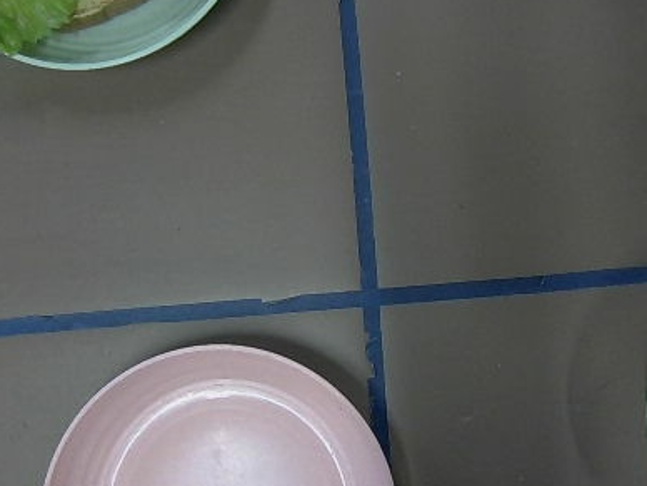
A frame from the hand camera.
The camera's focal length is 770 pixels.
What's the depth to point <245, 445>? In cm, please. Answer: 46.3
Give me the depth of point <189, 189>. In cm, please. Answer: 47.0
How far apart are point <65, 27> and point <189, 189> in real space, point to point? In cm, please. Answer: 11.8
